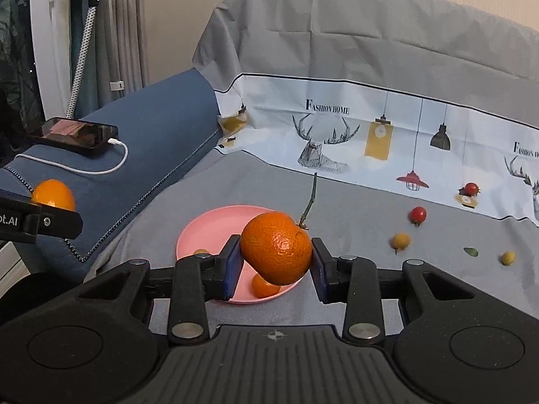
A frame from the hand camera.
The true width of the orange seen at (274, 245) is 3.4 cm.
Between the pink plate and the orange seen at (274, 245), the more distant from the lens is the pink plate.
